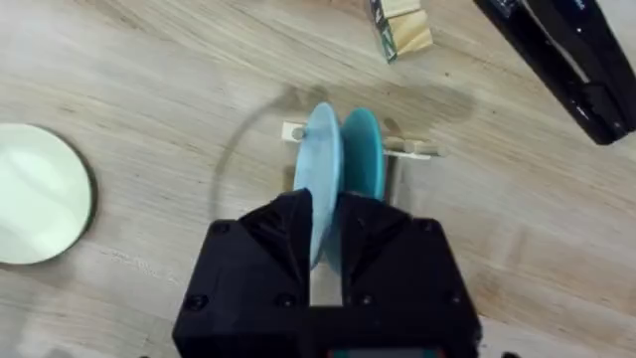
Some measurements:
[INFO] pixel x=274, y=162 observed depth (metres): 0.31
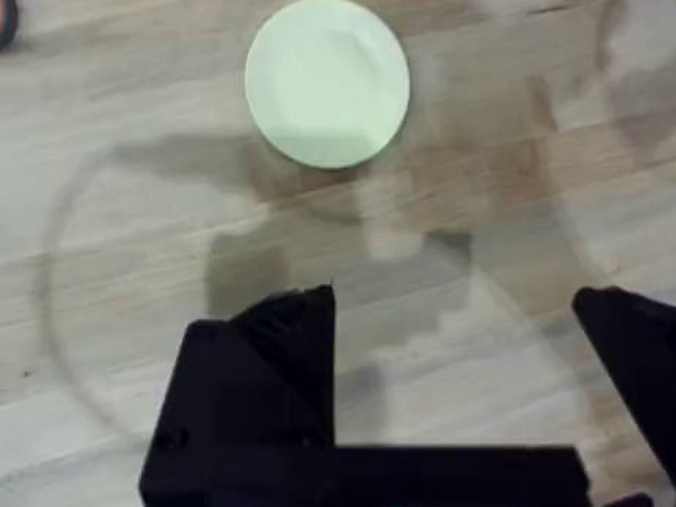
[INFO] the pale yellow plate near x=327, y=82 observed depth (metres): 0.37
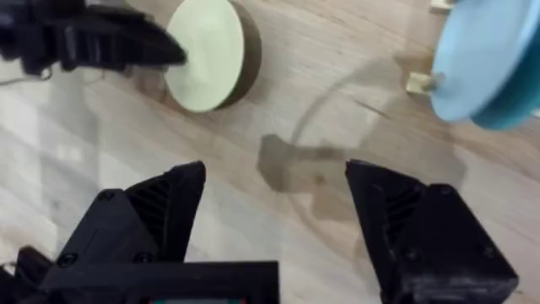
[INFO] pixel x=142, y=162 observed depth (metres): 0.37
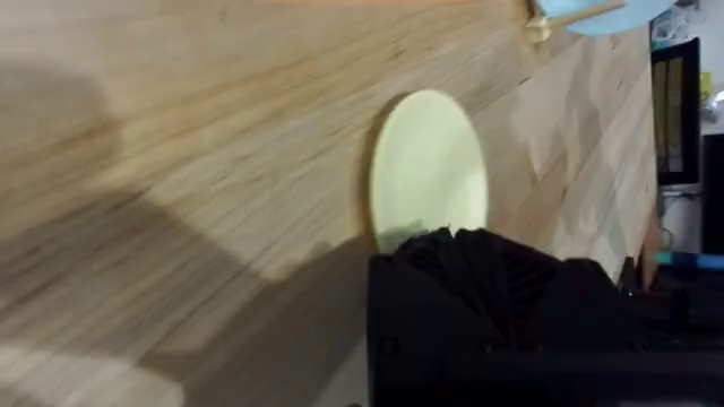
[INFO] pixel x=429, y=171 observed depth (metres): 0.23
